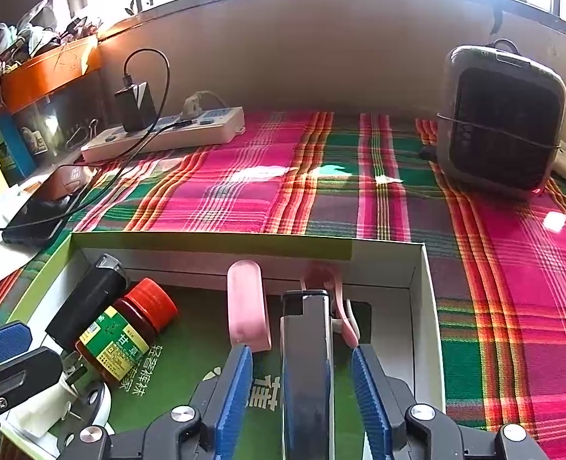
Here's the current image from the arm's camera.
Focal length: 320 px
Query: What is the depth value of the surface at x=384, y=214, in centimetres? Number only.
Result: 23.3
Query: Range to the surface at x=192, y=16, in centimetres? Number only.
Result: 43.2
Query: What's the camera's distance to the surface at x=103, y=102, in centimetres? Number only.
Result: 56.5
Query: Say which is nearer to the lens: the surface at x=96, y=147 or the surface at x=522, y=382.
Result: surface at x=522, y=382
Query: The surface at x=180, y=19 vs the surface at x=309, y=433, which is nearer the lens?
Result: surface at x=309, y=433
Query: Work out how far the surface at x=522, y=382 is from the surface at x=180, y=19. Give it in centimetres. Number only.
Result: 63.2
